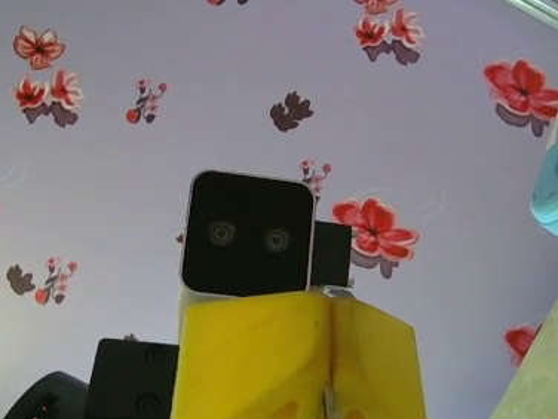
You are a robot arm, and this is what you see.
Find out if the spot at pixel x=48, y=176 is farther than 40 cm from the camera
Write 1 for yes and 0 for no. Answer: 1
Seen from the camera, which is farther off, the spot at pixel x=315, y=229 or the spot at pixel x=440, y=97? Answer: spot at pixel x=440, y=97
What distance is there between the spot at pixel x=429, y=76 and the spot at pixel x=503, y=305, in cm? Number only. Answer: 31.9
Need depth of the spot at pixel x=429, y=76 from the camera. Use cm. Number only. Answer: 78.3
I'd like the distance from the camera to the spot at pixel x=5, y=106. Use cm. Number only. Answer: 79.2
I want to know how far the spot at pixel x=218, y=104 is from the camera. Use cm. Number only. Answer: 78.5
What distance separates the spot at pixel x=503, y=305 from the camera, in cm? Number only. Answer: 73.9
